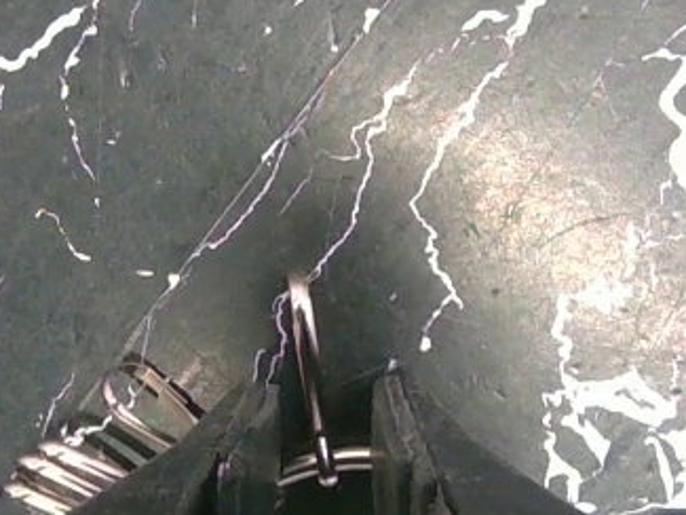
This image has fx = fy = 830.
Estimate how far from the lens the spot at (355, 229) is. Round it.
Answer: 0.15 m
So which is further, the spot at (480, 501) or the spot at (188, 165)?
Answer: the spot at (188, 165)
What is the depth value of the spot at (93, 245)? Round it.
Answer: 0.15 m
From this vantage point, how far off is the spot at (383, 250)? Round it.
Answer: 0.15 m
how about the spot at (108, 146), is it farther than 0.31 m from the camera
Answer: no
